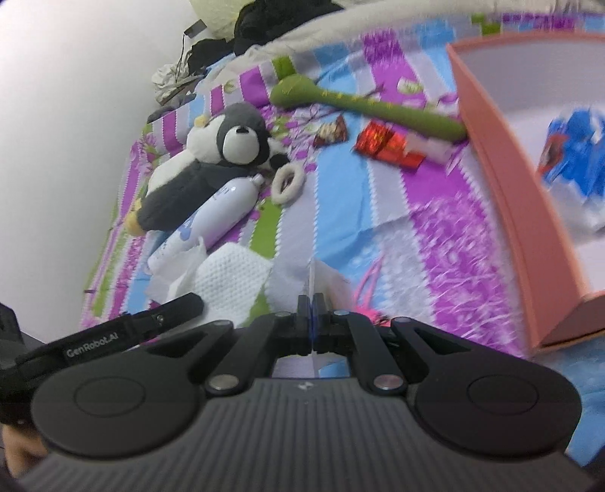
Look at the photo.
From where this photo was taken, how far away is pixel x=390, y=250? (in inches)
10.9 in.

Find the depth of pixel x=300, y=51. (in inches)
22.1 in.

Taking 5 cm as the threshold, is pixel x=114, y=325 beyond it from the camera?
Yes.

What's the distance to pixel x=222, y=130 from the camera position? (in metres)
0.441 m.

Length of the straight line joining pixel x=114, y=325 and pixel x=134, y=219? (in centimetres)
37.4 cm.

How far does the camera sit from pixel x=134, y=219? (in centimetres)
43.0 cm.

